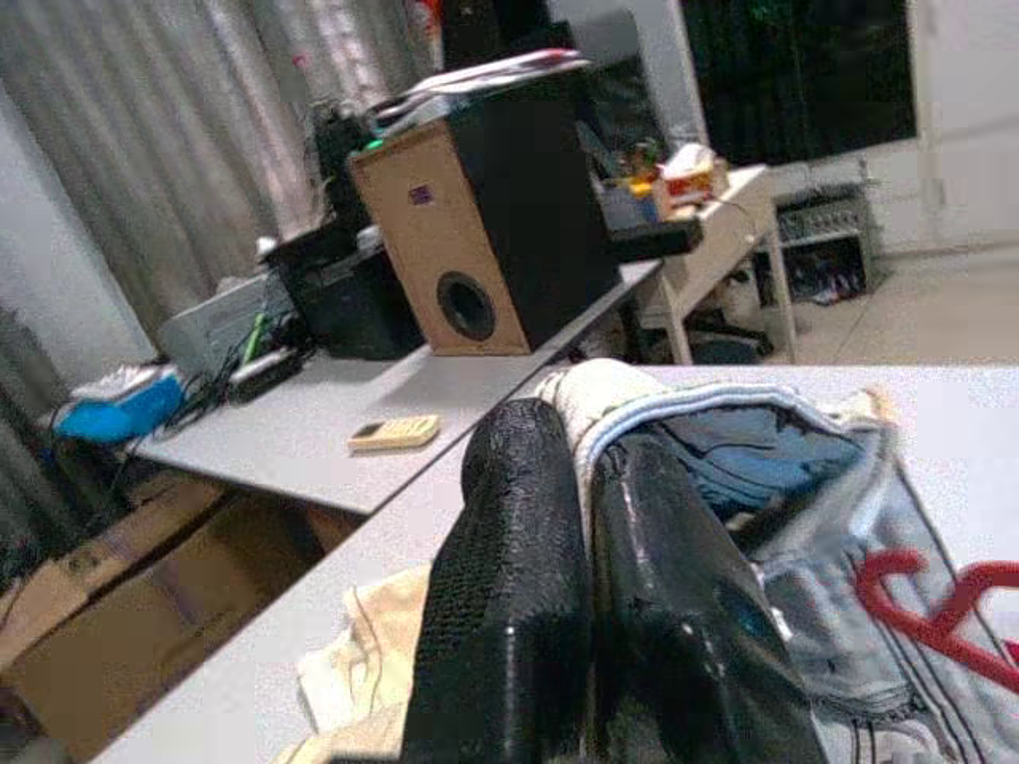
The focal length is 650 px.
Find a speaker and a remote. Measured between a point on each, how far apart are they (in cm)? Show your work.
Speaker: pixel (480, 239), depth ≈ 83.7 cm
Remote: pixel (395, 432), depth ≈ 78.3 cm
Difference across the image ≈ 26.4 cm
Depth difference = 83.7 − 78.3 = 5.4 cm
Straight-line distance = √(difference across the image² + depth difference²) = √(26.4² + 5.4²) = 26.9 cm
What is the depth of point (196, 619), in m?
1.15
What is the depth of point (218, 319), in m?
1.25
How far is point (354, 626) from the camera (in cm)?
45.8
